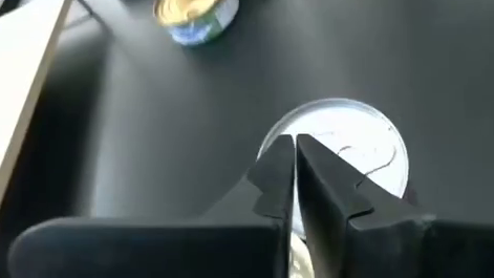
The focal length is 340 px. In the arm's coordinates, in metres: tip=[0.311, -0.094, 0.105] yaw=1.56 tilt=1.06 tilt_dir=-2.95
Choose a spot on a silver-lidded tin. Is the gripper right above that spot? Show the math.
Silver-lidded tin: pixel (349, 126)
Where the gripper would land: (355, 244)
Error right in the picture ≈ 0.011 m
Error up in the picture ≈ 0.056 m
Picture right, in the arm's axes = (cos(yaw), sin(yaw)) = (cos(1.56), sin(1.56)) = (0.011, 1.000)
Picture up, in the arm's axes = (-sin(yaw), cos(yaw)) = (-1.000, 0.011)
Move = error right × picture right + error up × picture up = 0.011 × (0.011, 1.000) + 0.056 × (-1.000, 0.011) = (-0.056, 0.012) m
Target = tip + move = (0.311, -0.094) + (-0.056, 0.012) = (0.255, -0.082) m
Length of the move = √((-0.056)² + 0.012²) = 0.057 m
Lined up (within 0.02 m)? 0.057 ≥ 0.02, so no
